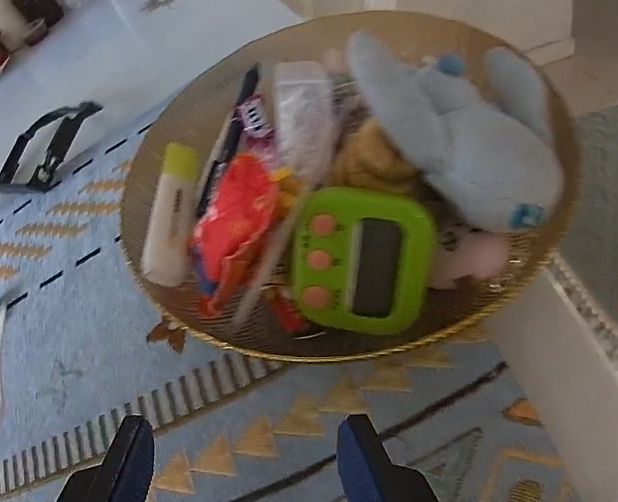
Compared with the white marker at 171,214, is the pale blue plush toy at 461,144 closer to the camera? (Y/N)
Y
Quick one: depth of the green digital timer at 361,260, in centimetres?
22.3 cm
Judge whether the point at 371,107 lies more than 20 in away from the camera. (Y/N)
N
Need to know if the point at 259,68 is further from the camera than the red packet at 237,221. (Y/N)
Y
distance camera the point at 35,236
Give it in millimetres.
399 mm
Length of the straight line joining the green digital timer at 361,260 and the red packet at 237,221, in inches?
2.4 in
